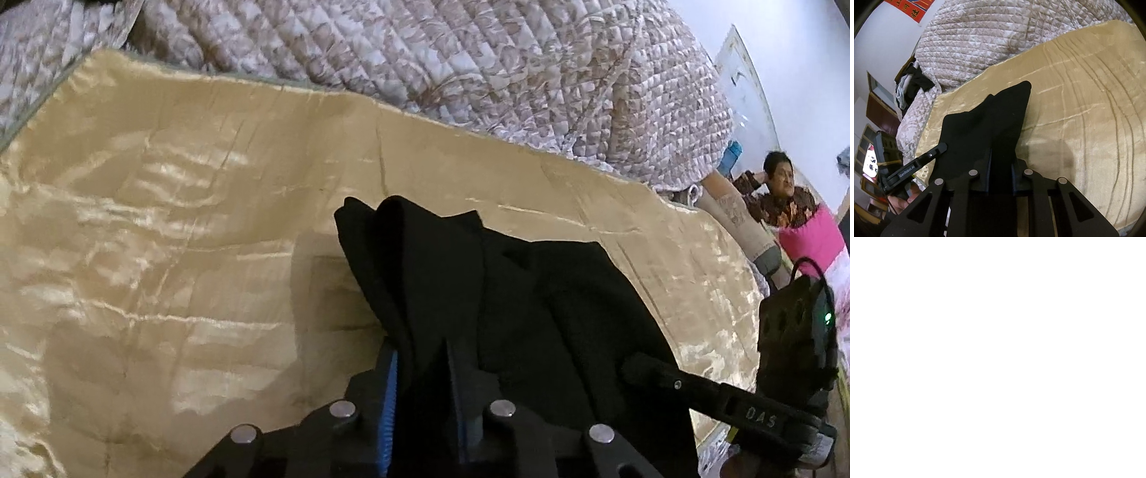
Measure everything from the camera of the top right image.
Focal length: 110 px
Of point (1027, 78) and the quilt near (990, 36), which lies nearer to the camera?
Point (1027, 78).
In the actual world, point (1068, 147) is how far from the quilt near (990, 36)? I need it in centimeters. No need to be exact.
46 cm.
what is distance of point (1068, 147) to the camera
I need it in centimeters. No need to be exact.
11 cm.
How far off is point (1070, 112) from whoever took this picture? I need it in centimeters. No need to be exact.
13 cm.
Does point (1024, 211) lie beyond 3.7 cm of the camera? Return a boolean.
True
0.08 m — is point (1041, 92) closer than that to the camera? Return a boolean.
False
